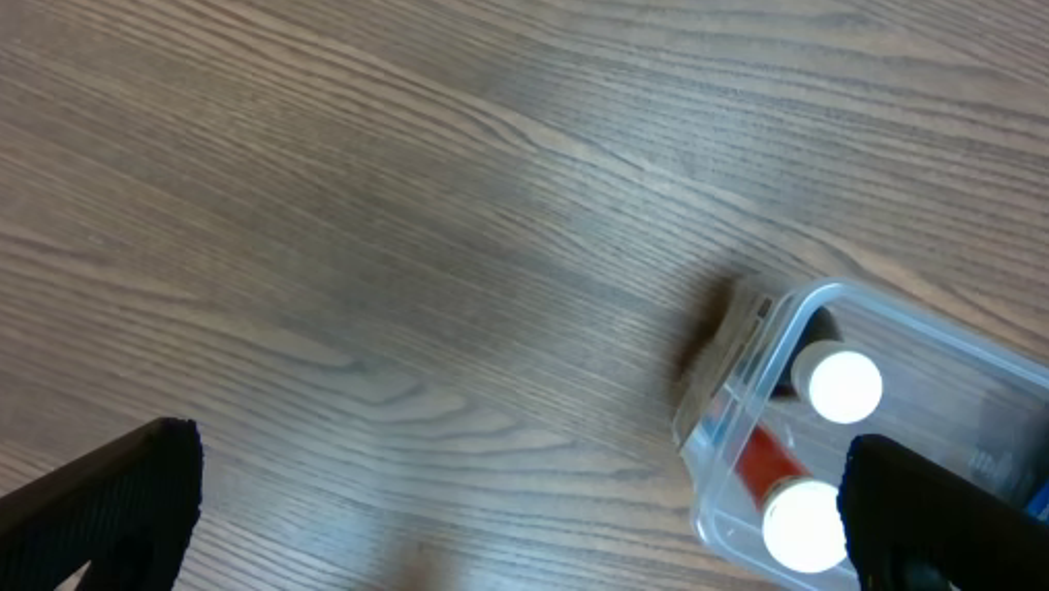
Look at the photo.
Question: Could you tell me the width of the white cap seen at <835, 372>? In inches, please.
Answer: 1.3

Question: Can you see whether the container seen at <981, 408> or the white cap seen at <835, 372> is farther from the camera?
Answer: container

